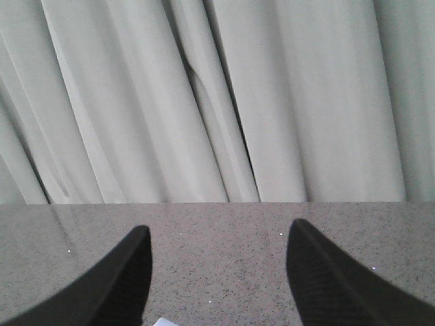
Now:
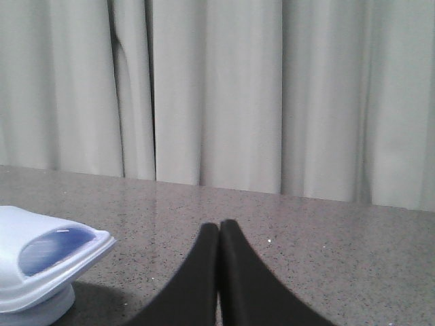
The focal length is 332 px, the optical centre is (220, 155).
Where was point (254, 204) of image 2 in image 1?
[378, 223]
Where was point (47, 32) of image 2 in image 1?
[127, 77]
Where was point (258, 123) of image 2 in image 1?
[365, 127]
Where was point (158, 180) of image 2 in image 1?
[263, 201]
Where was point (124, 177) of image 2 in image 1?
[229, 202]
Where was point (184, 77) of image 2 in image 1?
[268, 94]
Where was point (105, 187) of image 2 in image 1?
[215, 220]
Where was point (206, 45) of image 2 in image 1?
[285, 52]
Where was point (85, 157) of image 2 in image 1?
[189, 187]
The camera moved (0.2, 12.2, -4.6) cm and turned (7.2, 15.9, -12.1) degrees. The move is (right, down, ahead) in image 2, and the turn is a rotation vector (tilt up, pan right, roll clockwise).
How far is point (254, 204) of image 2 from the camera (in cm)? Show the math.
In image 1: (378, 223)
Lens distortion: small
With the camera's turn undone = (378, 223) rotated by (-7.2, -15.9, 12.1) degrees = (259, 282)
Disparity in y = 282 - 204 = 78 px
Pixels from centre = 282 - 155 = 127 px
Depth = (focal length * move down - pixels from centre * move ahead) / disparity = (332 * 12.2 - 127 * (-4.6)) / 78 = (4050.4 - (-584.2)) / 78 = 4634.6 / 78 = 59.4 cm
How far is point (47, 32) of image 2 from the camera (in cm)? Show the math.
In image 1: (127, 77)
Lens distortion: small
With the camera's turn undone = (127, 77) rotated by (-7.2, -15.9, 12.1) degrees = (38, 84)
Disparity in y = 84 - 32 = 52 px
Pixels from centre = 84 - 155 = -71 px
Depth = (focal length * move down - pixels from centre * move ahead) / disparity = (332 * 12.2 - (-71) * (-4.6)) / 52 = (4050.4 - 326.6) / 52 = 3723.8 / 52 = 71.6 cm
